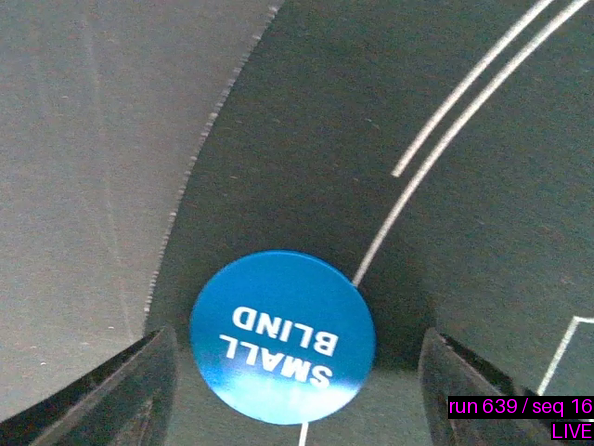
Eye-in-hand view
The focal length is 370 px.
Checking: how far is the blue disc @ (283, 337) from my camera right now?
roughly 9.5 centimeters
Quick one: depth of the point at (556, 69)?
roughly 8.2 centimeters
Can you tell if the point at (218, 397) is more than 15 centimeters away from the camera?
nope
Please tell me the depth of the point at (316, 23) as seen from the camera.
roughly 8.4 centimeters
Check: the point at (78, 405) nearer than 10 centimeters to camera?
yep
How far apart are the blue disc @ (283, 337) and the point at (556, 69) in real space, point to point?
roughly 9.1 centimeters
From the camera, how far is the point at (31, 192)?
roughly 9.9 centimeters
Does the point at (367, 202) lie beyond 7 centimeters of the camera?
yep
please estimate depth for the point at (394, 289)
roughly 9.4 centimeters
